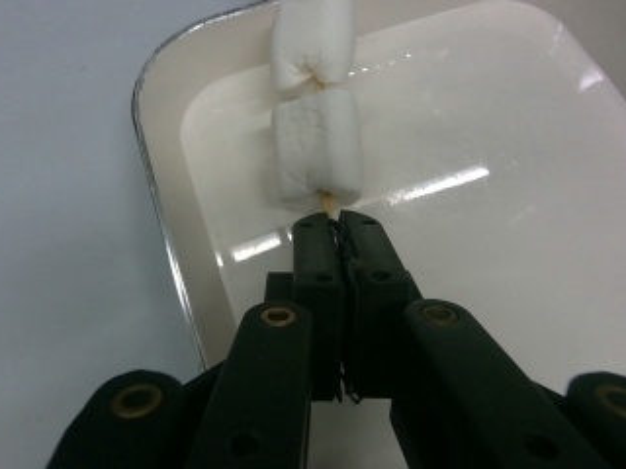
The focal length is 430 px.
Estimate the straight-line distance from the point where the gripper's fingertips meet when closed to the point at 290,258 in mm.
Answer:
11

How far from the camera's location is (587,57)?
0.142m

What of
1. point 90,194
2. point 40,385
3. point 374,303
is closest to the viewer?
point 374,303

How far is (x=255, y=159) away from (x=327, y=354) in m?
0.072

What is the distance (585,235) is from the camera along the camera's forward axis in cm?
12.0

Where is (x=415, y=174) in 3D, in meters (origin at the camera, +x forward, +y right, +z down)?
(0.127, 0.030, -0.018)

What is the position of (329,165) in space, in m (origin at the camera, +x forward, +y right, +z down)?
(0.110, 0.004, -0.018)

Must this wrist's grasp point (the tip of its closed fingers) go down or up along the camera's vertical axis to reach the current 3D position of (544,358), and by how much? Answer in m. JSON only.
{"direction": "down", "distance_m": 0.023}

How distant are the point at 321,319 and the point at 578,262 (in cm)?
8.2

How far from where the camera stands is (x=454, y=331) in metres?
0.067

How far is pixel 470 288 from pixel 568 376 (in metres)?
0.030

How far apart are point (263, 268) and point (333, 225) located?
1.02 inches

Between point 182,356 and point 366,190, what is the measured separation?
0.225 feet

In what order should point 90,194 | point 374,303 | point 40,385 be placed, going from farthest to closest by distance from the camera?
point 90,194
point 40,385
point 374,303

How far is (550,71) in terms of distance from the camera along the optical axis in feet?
0.464

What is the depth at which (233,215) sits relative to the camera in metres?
0.122

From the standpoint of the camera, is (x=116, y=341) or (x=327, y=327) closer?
(x=327, y=327)

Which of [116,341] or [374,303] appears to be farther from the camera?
[116,341]

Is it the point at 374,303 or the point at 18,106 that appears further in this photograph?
the point at 18,106

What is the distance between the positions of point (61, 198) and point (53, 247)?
0.016 meters

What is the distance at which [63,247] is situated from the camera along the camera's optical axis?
11.9 cm

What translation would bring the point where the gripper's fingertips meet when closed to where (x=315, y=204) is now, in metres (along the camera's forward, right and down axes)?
(0.000, -0.004, -0.016)

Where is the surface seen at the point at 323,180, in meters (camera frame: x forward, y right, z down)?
(0.104, 0.002, -0.013)

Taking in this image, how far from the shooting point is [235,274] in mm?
115

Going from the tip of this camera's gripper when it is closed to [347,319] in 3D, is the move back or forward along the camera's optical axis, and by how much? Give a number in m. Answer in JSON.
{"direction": "back", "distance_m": 0.035}

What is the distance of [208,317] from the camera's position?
103 mm

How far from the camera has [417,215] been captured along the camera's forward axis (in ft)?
0.400
